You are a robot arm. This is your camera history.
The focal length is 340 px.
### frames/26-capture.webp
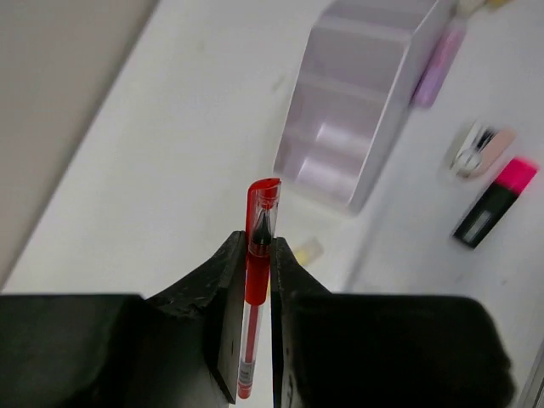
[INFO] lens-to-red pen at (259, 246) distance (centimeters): 14
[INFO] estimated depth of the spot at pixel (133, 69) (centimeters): 57
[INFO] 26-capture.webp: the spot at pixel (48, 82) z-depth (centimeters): 51
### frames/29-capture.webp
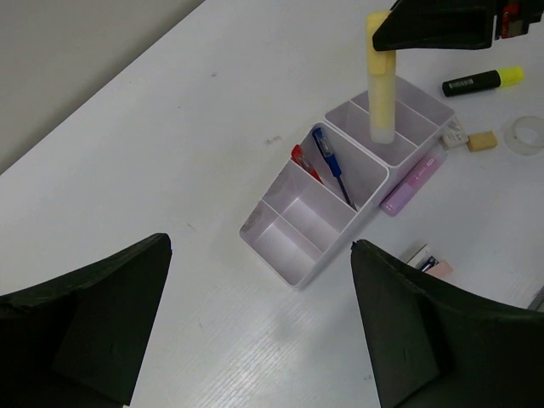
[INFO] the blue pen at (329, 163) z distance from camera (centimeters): 37
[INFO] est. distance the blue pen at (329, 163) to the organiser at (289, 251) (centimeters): 13
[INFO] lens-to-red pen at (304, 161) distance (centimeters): 36
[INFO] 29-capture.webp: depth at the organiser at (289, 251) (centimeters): 44
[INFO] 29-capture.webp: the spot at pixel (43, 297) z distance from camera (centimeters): 8
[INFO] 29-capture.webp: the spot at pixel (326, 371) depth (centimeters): 39
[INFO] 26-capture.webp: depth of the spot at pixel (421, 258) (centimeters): 36
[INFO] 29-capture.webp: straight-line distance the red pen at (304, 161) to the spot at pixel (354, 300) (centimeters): 19
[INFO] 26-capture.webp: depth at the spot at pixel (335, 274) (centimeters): 38
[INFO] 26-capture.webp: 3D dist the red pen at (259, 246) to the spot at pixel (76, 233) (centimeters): 49
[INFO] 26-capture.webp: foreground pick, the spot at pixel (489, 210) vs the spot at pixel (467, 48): spot at pixel (489, 210)
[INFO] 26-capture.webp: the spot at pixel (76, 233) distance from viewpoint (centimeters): 53
